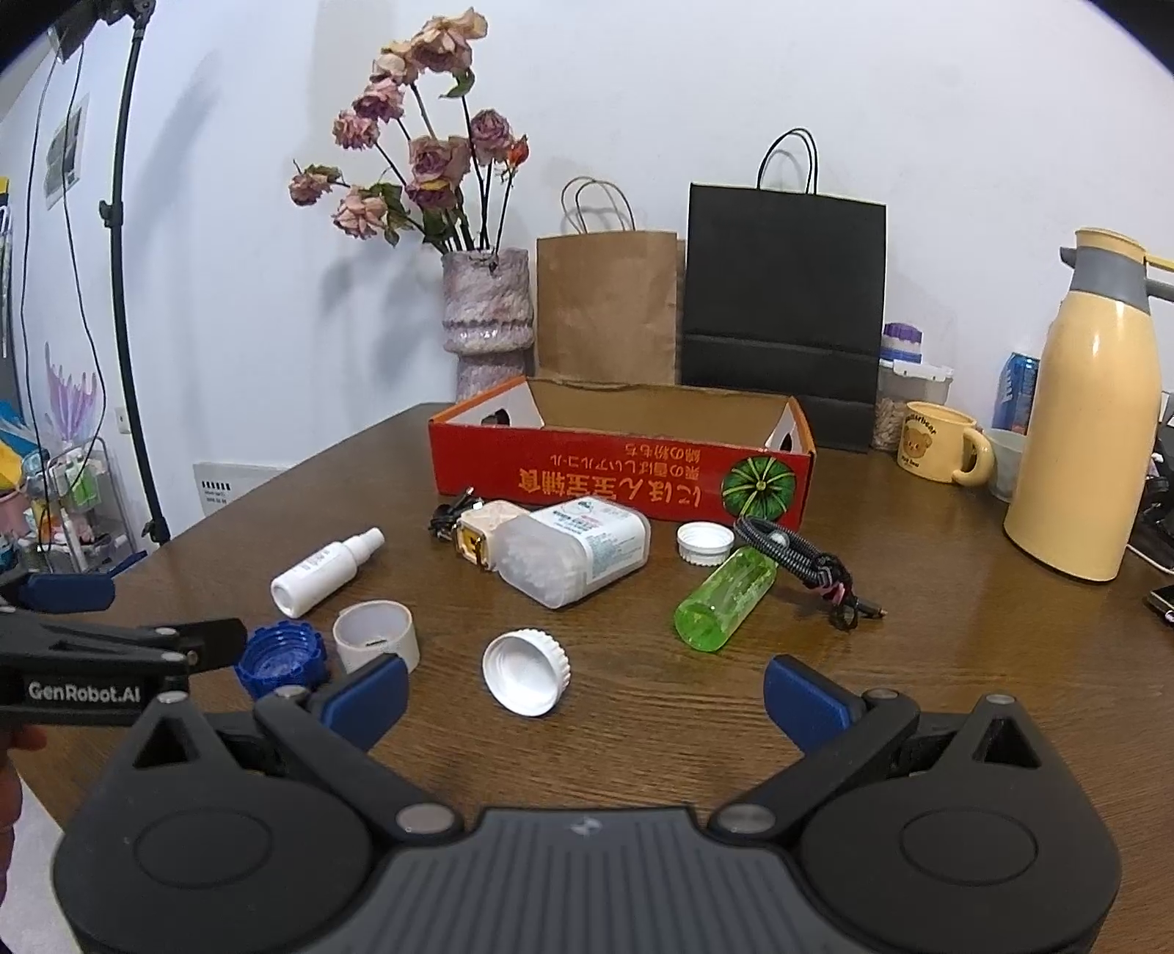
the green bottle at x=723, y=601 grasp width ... 3.1 cm
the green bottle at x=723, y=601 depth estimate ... 29.2 cm
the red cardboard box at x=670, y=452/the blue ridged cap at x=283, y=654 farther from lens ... The red cardboard box
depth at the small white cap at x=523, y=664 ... 25.7 cm
